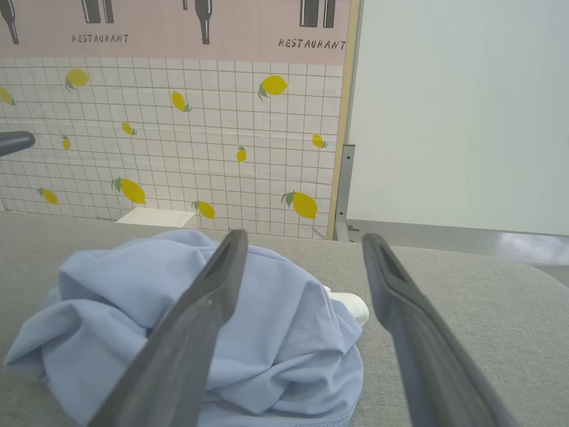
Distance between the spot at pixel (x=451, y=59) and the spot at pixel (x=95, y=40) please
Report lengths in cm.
105.0
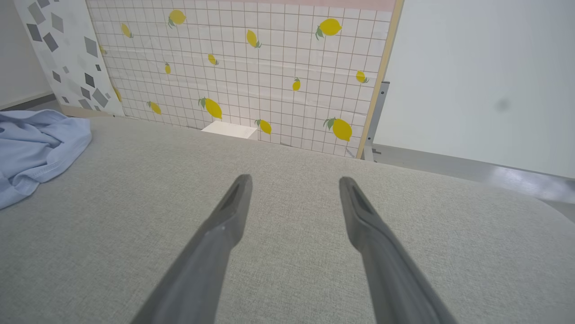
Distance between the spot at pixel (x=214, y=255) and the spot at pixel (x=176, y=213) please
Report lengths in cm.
24.0
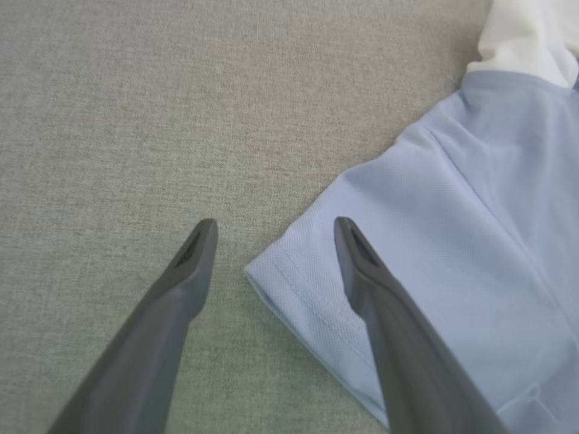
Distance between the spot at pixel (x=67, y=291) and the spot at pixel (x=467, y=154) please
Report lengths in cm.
20.0
